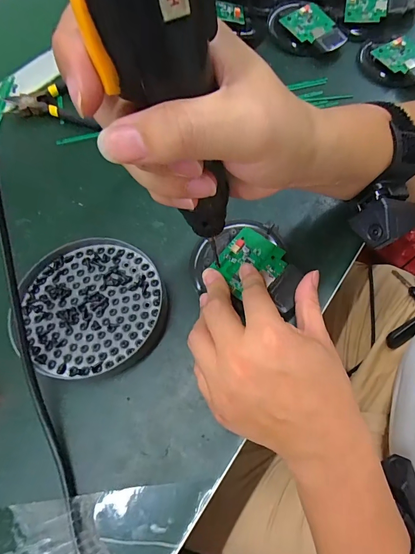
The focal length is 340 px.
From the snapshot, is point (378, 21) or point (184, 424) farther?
point (378, 21)

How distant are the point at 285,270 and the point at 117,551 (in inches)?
8.98

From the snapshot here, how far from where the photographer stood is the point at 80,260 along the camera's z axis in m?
0.321

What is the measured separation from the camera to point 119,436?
274 mm

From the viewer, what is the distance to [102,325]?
296 mm

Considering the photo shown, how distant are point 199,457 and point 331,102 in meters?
0.395

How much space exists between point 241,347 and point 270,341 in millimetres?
20

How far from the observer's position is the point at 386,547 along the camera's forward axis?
0.195m

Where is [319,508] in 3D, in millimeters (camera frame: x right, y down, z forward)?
(75, 148, 211)

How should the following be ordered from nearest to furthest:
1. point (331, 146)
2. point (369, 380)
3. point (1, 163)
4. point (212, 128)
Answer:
point (212, 128)
point (331, 146)
point (1, 163)
point (369, 380)

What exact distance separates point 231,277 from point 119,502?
178 millimetres

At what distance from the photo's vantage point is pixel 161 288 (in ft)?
0.990

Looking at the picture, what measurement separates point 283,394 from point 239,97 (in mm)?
166

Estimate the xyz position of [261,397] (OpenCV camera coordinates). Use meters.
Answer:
(0.038, 0.074, 0.210)

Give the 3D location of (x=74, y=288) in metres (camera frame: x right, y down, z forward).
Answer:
(-0.102, 0.009, 0.312)

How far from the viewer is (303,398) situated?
0.677 feet

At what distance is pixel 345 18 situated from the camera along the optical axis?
41.9 cm

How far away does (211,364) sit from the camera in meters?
0.228

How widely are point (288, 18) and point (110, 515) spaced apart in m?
0.548

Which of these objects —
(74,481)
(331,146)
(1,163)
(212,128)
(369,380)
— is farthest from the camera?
(369,380)

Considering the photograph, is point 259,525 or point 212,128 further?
point 259,525

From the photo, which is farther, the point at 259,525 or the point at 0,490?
the point at 259,525

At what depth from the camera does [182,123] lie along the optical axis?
13.1cm
